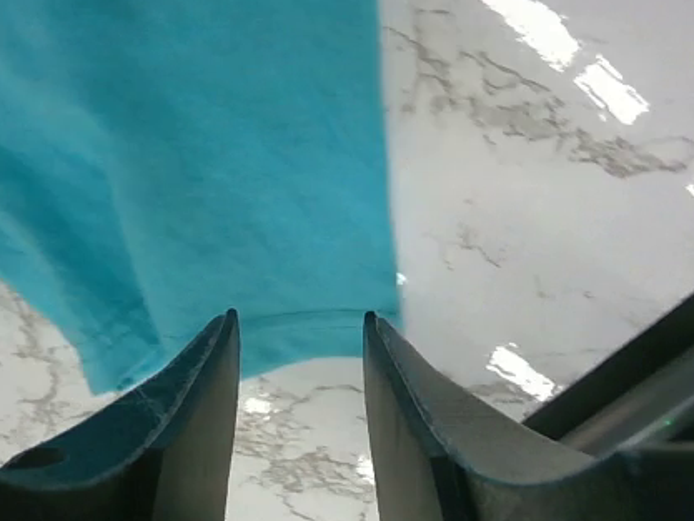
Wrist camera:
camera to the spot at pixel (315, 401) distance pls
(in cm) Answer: approximately 24.2 centimeters
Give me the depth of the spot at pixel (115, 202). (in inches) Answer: approximately 7.4 inches
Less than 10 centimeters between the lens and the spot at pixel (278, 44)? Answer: no
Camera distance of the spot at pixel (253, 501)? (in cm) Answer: approximately 27.1 centimeters
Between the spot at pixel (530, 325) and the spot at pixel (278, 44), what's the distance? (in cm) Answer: approximately 12.5 centimeters
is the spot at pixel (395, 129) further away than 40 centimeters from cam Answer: no
